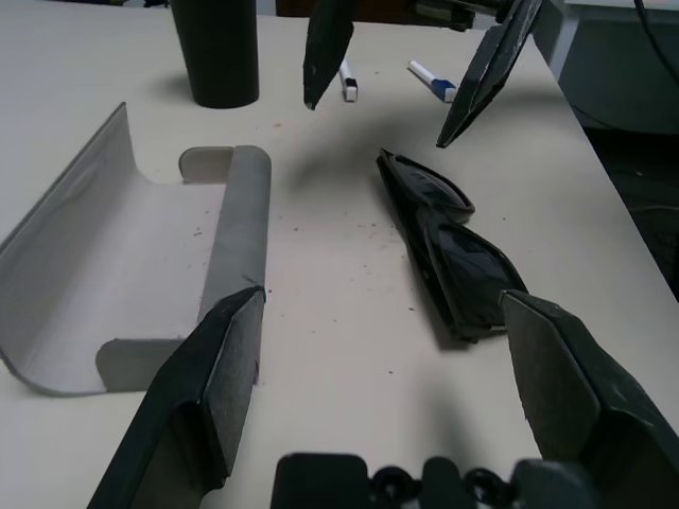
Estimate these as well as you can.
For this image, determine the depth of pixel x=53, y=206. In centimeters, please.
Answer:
approx. 16.8 cm
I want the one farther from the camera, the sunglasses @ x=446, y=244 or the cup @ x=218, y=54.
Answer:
the cup
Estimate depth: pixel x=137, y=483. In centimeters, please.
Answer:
approx. 6.1 cm
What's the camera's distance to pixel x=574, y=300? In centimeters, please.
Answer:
approx. 19.7 cm
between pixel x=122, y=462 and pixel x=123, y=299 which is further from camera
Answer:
pixel x=123, y=299
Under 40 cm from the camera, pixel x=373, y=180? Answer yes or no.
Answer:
yes
